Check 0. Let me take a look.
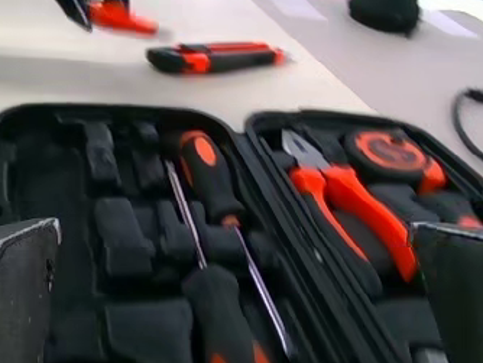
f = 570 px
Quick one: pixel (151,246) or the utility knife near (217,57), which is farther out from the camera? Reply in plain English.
Of the utility knife near (217,57) and pixel (151,246), the more distant from the viewpoint is the utility knife near (217,57).
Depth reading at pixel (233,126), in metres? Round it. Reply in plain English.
Pixel (233,126) is at a depth of 0.43 m.
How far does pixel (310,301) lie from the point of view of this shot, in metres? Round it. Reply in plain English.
The distance from the camera to pixel (310,301) is 0.25 m.
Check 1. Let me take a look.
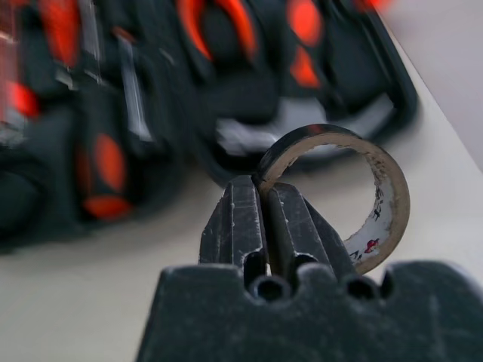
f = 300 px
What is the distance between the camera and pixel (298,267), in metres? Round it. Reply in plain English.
Pixel (298,267) appears at a camera distance of 0.06 m.
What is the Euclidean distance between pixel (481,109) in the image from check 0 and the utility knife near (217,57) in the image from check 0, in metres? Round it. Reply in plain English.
The direct distance between pixel (481,109) in the image from check 0 and the utility knife near (217,57) in the image from check 0 works out to 0.26 m.
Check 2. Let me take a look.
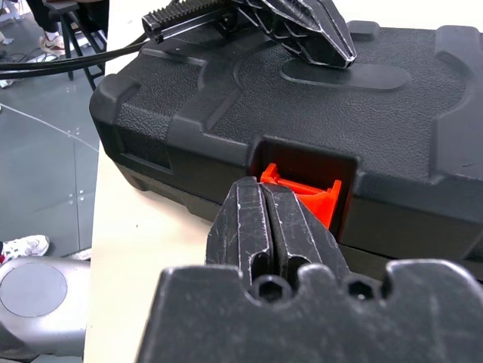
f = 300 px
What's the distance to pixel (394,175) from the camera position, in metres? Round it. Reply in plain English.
Looking through the camera, pixel (394,175) is about 0.10 m away.
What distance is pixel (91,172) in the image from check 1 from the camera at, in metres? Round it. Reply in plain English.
The distance from the camera to pixel (91,172) in the image from check 1 comes out to 0.17 m.
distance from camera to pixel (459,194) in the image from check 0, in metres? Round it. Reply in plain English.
The camera is separated from pixel (459,194) in the image from check 0 by 0.35 m.
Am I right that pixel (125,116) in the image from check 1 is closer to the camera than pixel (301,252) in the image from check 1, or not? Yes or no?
No.
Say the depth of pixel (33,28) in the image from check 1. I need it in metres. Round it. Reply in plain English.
As far as I can tell, pixel (33,28) in the image from check 1 is 0.22 m from the camera.
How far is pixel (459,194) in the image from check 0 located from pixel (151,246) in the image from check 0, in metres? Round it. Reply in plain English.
Taking depth into account, pixel (459,194) in the image from check 0 and pixel (151,246) in the image from check 0 are 0.20 m apart.
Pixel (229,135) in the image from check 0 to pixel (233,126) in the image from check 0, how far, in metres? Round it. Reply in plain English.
The estimated distance from pixel (233,126) in the image from check 0 to pixel (229,135) in the image from check 0 is 0.08 m.
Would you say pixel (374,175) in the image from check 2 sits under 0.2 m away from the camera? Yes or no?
Yes.
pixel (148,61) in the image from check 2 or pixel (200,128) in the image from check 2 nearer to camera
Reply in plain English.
Weighing pixel (148,61) in the image from check 2 against pixel (200,128) in the image from check 2 for camera distance, the nearer is pixel (200,128) in the image from check 2.
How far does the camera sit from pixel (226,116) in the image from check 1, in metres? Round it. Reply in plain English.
Pixel (226,116) in the image from check 1 lies at roughly 0.19 m from the camera.
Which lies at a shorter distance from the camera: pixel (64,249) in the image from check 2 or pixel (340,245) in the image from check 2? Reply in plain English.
Checking pixel (64,249) in the image from check 2 against pixel (340,245) in the image from check 2, the one with less depth is pixel (340,245) in the image from check 2.
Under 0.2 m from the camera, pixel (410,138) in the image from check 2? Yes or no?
Yes.
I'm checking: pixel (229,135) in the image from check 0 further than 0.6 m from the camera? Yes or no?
No.
